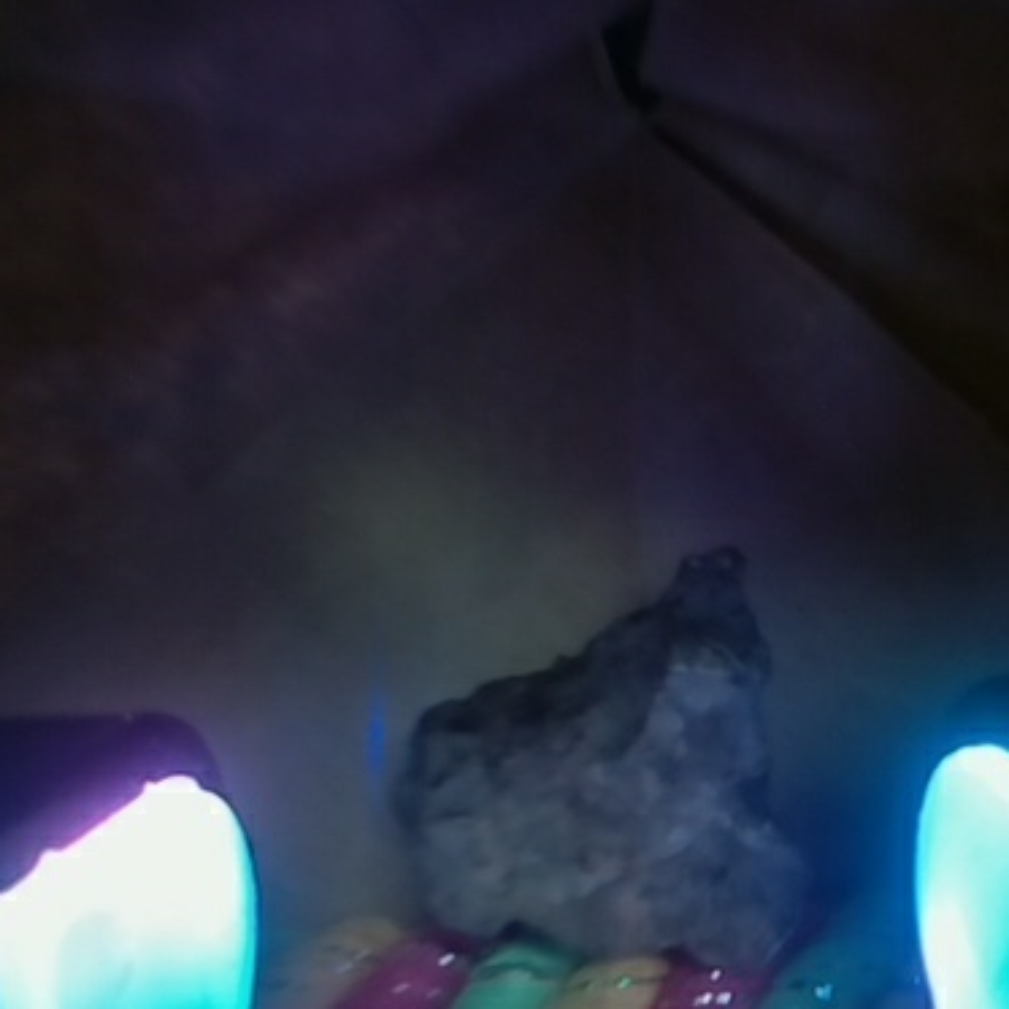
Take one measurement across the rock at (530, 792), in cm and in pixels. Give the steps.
Actual span ≈ 3.3 cm
Edge pixels: (400, 814), (763, 753)
Span in the image = sqrt((763 - 400)^2 + (814 - 753)^2) = 368 px
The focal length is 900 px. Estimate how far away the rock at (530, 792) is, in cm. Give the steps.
Depth = focal length * actual span / span in the image = 900 * 3.3 / 368 = 8.1 cm
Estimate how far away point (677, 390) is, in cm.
11.5
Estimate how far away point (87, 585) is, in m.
0.109
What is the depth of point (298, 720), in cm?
10.4
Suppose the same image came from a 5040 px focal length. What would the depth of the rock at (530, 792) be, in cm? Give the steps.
Depth = focal length * actual span / span in the image = 5040 * 3.3 / 368 = 45.2 cm
